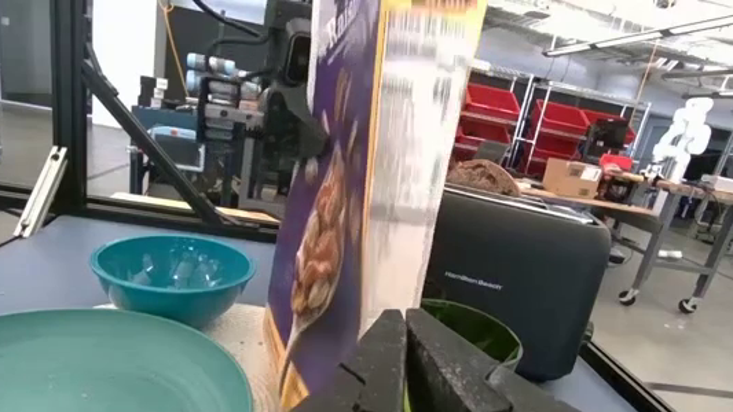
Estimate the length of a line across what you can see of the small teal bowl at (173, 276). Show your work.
Actual size: about 14.2 cm
Edge pixels: (92, 254), (239, 293)
Size in pixels = sqrt((239 - 92)^2 + (293 - 254)^2) = 152 px
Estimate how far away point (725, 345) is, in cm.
285.4
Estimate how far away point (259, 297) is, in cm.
54.4
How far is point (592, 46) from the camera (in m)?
4.58
